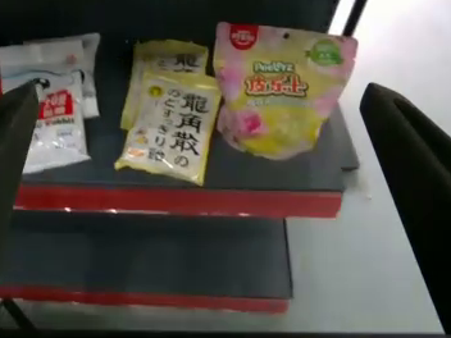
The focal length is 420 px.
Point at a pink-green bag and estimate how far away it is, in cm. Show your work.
Location: (281, 91)
Opposite edges: (219, 87), (337, 99)
Apparent size = √((337 - 219)² + (99 - 87)²) = 119 px
Actual size ≈ 15.7 cm
Depth = focal length × actual size / apparent size = 420 × 15.7 / 119 = 55.4 cm
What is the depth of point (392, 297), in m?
1.04
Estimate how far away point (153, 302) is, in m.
0.96
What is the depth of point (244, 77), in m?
0.56
